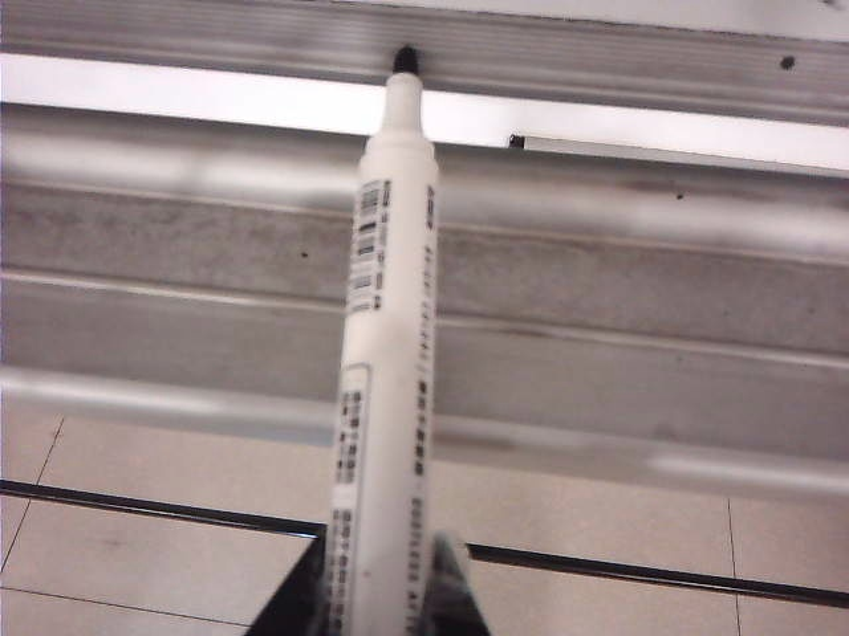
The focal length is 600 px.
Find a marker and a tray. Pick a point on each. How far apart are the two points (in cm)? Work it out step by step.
Marker: at (386, 372), depth ~ 9.1 cm
Tray: at (637, 305), depth ~ 12.5 cm
Difference in the image plane ~ 5.1 cm
Depth difference = 12.5 - 9.1 = 3.4 cm
Distance = sqrt(difference in the image plane**2 + depth difference**2) = sqrt(5.1**2 + 3.4**2) = 6.1 cm
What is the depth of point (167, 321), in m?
0.12
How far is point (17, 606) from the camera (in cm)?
94.0
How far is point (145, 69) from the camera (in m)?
0.13
